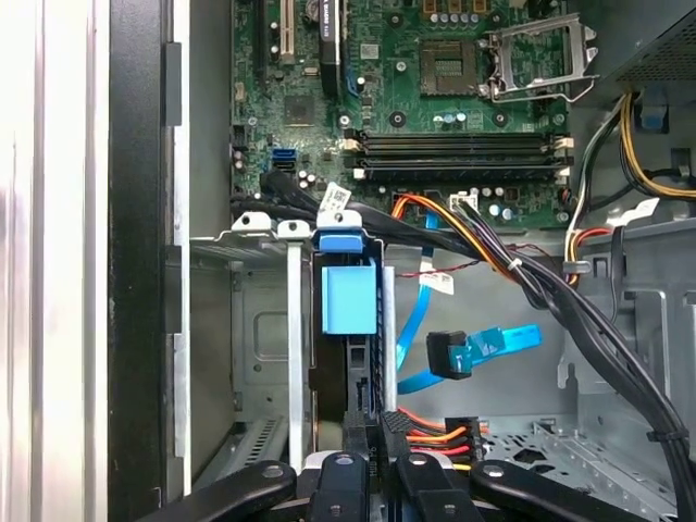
(1) Compute the depth of the drive cage at (262, 327) in camera coordinates. (in millimetres) Tell me briefly.
Solution: In camera coordinates, the drive cage at (262, 327) has a depth of 319 mm.
(2) distance from camera to the disk at (350, 299) in millimetres? Tell me briefly.
Solution: Seen from the camera, the disk at (350, 299) lies at a depth of 166 mm.
(3) Estimate depth: point (275, 373). (in millimetres) Tell me briefly.
Solution: Looking through the camera, point (275, 373) is about 318 mm away.
(4) what is distance between the disk at (350, 299) and the drive cage at (262, 327)
(in millimetres) Tell me briefly.
Solution: distance from the disk at (350, 299) to the drive cage at (262, 327) is roughly 169 mm
(5) What depth does the camera see the multicoloured power connector at (435, 436) at in millimetres? Tell me briefly.
Solution: In camera coordinates, the multicoloured power connector at (435, 436) has a depth of 171 mm.
(6) Is point (656, 500) in excess of 300 mm from the lens? Answer yes or no.
Solution: no
(7) Less than 100 mm between the lens and point (643, 138)? Answer yes or no.
Solution: no
